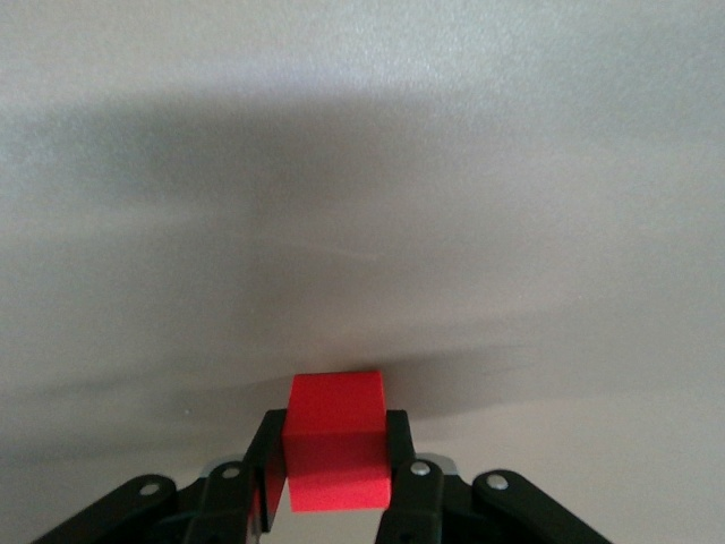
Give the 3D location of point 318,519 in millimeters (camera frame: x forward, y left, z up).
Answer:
(202, 21, -114)

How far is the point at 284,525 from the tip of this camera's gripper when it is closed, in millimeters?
74

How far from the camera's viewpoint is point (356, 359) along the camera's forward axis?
172 millimetres

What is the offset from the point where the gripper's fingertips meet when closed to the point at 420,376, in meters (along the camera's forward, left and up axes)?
(0.012, -0.033, 0.018)

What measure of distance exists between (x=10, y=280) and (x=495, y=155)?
0.578 feet

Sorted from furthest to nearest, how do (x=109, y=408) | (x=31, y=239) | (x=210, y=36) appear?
(x=109, y=408)
(x=31, y=239)
(x=210, y=36)

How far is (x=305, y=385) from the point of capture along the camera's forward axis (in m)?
0.166

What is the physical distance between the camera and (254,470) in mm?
119

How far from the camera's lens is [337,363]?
172 millimetres

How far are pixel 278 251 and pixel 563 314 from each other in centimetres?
11.1

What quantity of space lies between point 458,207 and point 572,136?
4.4cm

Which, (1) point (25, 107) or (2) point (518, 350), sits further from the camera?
(2) point (518, 350)

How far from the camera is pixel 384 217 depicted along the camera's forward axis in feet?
0.500

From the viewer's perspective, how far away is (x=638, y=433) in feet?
0.624

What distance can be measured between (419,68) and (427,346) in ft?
0.324

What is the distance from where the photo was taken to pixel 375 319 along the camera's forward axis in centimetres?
16.6

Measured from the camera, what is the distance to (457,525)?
10.5 centimetres

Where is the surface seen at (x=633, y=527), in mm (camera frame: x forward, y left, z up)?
(211, -130, -123)

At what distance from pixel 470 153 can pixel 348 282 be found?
0.062 meters

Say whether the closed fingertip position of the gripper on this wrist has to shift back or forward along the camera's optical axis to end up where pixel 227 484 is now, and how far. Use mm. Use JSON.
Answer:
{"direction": "back", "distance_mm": 53}

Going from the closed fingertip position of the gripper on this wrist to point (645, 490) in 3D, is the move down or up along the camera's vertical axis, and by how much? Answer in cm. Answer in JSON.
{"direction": "down", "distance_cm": 4.1}

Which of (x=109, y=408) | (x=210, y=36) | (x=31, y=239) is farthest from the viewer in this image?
(x=109, y=408)

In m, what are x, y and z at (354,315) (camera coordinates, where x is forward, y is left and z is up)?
(0.165, 0.004, -0.016)

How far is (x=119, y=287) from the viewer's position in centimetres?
15.8

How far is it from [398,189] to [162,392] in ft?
0.401

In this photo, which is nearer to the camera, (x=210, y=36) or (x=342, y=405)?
(x=210, y=36)

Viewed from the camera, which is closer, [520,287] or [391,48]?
[391,48]
